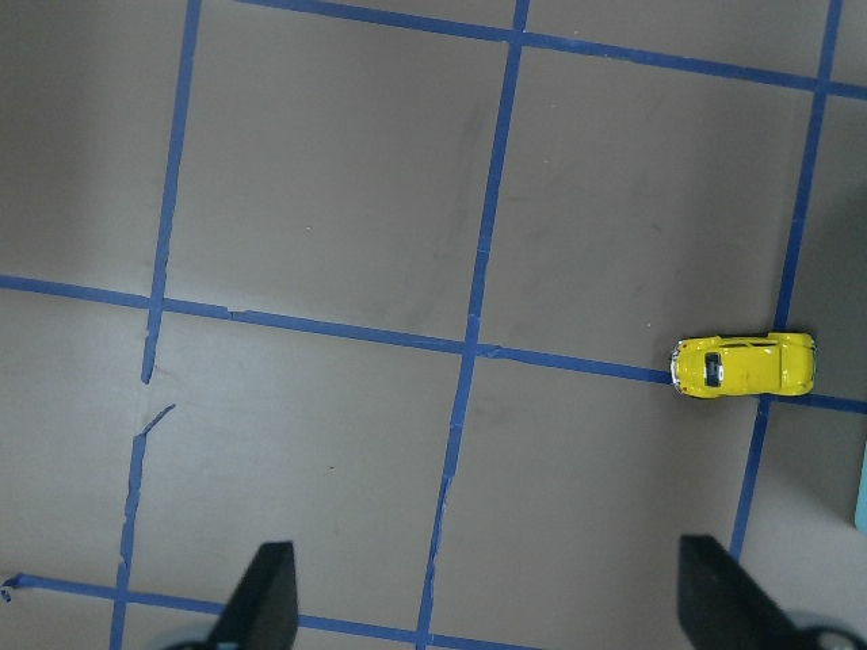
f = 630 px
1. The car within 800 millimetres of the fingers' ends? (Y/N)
Y.
